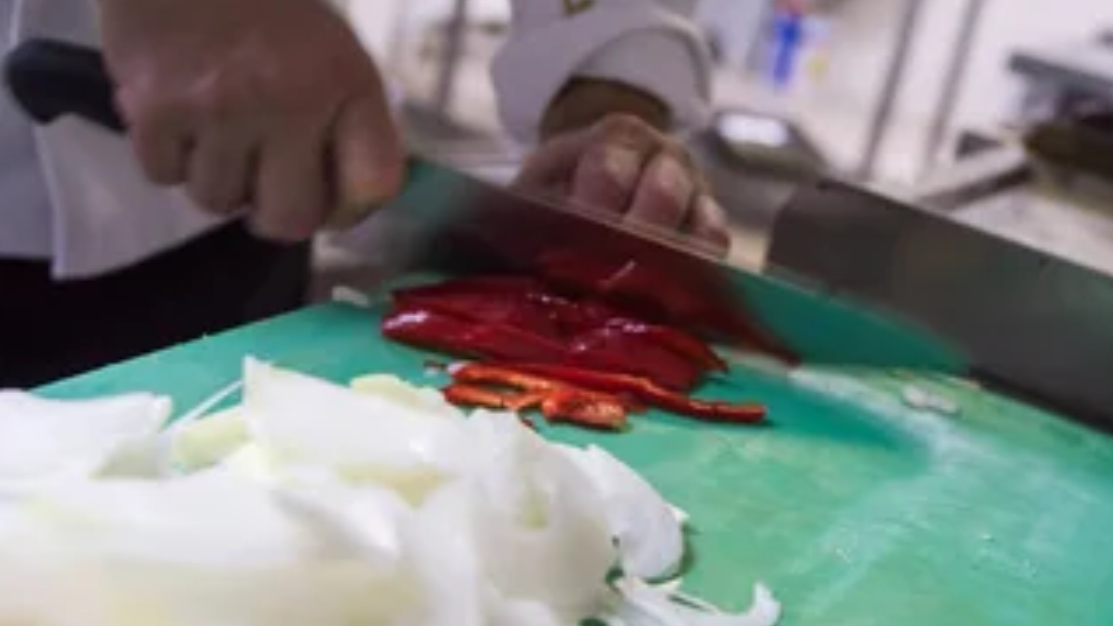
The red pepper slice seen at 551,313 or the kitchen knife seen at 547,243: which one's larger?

kitchen knife

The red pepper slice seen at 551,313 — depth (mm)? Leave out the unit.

752

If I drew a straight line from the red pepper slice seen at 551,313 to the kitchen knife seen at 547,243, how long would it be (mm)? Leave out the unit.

37

